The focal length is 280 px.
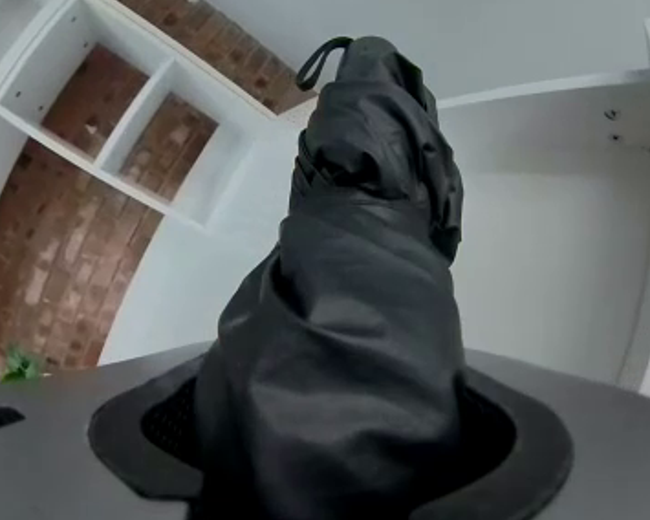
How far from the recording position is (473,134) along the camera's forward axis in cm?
27.0

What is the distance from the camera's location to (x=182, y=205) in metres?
0.711

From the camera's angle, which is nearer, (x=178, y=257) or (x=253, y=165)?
(x=253, y=165)

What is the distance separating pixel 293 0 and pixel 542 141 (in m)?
0.697

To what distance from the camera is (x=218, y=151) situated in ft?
2.373

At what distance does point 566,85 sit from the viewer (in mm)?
156

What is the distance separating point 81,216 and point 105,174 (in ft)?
1.192

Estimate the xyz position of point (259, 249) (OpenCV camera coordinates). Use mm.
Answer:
(-85, -12, 356)

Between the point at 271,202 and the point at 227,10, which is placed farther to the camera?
the point at 227,10

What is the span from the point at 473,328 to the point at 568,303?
0.085 meters

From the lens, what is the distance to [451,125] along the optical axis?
0.276 metres

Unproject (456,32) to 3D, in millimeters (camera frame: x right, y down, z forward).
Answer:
(291, -479, 439)

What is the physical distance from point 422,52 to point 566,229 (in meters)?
0.585

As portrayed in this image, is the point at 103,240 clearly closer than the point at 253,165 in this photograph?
No

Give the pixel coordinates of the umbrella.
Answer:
[365,198]

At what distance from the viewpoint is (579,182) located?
199 millimetres

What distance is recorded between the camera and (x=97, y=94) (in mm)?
560

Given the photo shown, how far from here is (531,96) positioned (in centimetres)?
18.2
